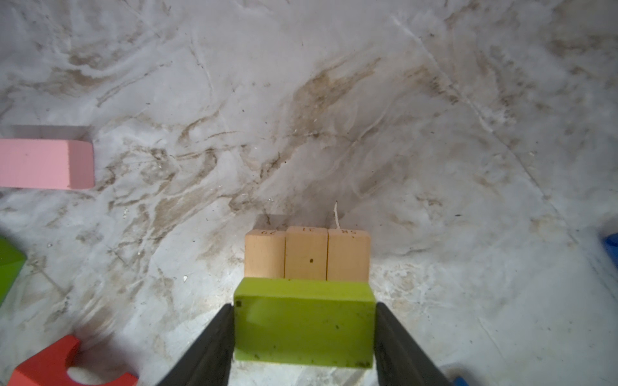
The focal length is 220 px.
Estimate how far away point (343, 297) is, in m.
0.091
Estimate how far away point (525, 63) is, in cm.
12.5
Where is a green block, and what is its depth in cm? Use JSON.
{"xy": [301, 322], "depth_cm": 8.9}
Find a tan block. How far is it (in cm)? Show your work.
Location: (305, 239)
Opposite edges: (285, 252), (326, 254)
Apparent size = sqrt((326 - 285)^2 + (254 - 252)^2) = 41 px
Actual size ≈ 2.4 cm
Distance = focal length * actual size / apparent size = 220 * 2.4 / 41 = 12.9 cm
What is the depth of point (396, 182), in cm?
13.5
